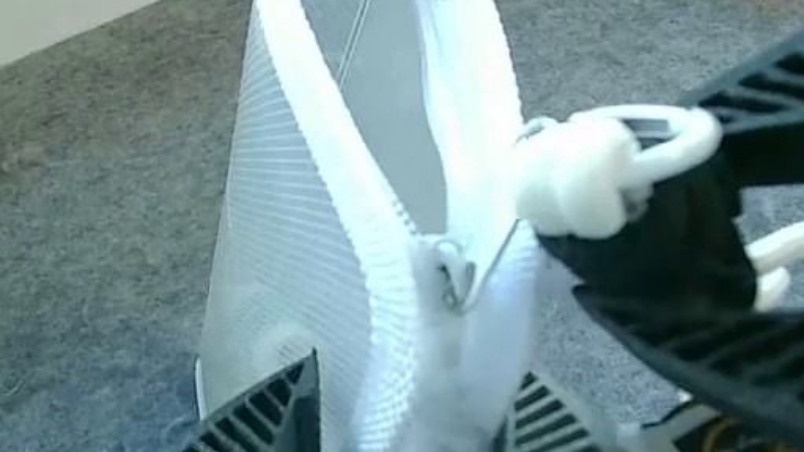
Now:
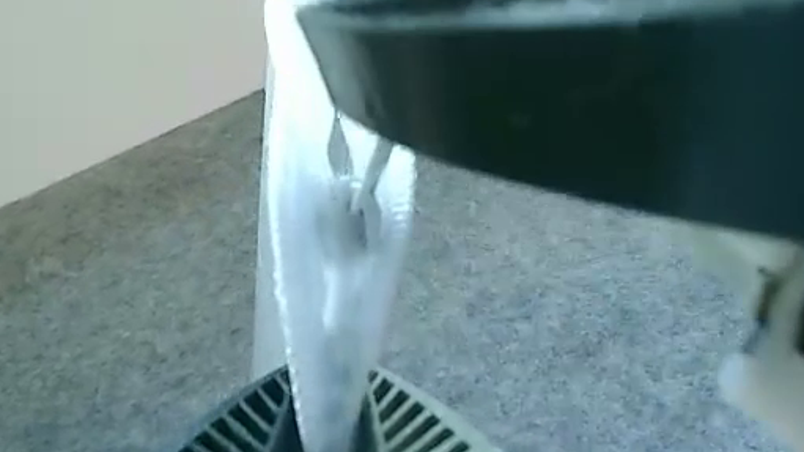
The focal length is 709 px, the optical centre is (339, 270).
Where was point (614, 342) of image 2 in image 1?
hidden
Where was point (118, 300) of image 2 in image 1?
[106, 198]
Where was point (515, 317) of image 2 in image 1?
hidden
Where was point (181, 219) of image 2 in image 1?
[176, 108]
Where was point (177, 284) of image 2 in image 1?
[170, 184]
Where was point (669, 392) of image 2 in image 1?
hidden
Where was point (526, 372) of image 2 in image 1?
hidden
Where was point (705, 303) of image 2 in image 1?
hidden
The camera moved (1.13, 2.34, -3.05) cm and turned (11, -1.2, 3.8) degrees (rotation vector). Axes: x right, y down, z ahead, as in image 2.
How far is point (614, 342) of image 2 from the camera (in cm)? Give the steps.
Match in image 1: hidden, so can't triangulate
Depth ≈ 33.2 cm
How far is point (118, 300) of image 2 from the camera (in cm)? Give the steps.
Match in image 1: (106, 198)
Lens distortion: small
Without the rotation = (106, 198) rotated by (-11, 1.2, -3.8) degrees = (122, 350)
Parallax in y = 350 - 300 = 50 px
Pixels from centre = 350 - 270 = 80 px
Depth = (focal length * move down - pixels from centre * move ahead) / parallax = (709 * 2.34 - 80 * (-3.05)) / 50 = (1659.06 - (-244)) / 50 = 1903.06 / 50 = 38.1 cm
